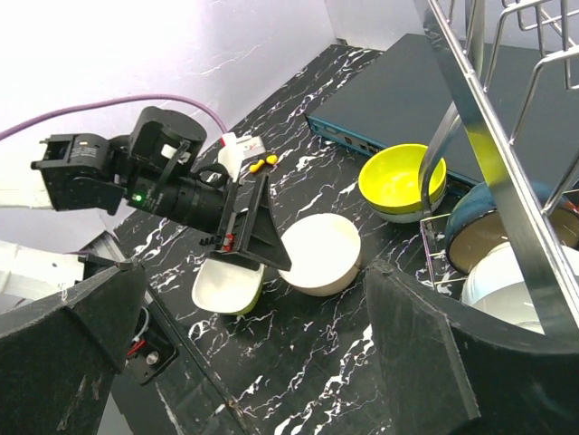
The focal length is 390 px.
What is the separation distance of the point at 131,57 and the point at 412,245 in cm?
59.8

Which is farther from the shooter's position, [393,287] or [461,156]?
[461,156]

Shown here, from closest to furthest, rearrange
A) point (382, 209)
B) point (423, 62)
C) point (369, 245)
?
point (382, 209), point (369, 245), point (423, 62)

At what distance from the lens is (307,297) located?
55.0cm

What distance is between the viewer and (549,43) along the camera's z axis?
0.651 meters

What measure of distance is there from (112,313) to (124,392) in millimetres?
527

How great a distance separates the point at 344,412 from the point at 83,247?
63.7cm

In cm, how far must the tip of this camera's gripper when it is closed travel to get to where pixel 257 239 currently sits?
30.9

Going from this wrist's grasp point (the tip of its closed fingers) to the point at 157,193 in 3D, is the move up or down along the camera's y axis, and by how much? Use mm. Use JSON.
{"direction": "up", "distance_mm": 46}

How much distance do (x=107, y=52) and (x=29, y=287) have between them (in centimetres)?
44.4

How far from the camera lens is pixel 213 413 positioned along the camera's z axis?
0.490 meters

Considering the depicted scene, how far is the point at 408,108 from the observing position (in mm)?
669

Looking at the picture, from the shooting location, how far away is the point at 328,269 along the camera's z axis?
21.11 inches

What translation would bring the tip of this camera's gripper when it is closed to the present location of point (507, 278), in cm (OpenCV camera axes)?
(19.2, 3.1, 17.7)

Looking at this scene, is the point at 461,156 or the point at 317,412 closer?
the point at 317,412

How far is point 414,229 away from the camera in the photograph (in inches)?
22.02

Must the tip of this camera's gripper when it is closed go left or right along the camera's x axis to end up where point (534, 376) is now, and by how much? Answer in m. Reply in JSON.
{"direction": "right", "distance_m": 0.049}

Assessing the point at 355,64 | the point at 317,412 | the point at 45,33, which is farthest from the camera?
the point at 355,64

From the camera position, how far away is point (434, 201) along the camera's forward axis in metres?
0.496

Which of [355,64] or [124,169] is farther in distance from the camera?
[355,64]

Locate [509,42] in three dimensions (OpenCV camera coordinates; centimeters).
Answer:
(38.5, -30.6, 70.0)

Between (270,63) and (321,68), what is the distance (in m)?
0.124

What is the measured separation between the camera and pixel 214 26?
0.801 m

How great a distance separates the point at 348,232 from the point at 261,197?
13.5 centimetres

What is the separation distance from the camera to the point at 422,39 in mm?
786

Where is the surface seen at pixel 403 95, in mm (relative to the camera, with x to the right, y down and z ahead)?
(199, -213, 696)

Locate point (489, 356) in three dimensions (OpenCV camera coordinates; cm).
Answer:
(3.4, 2.4, 6.7)
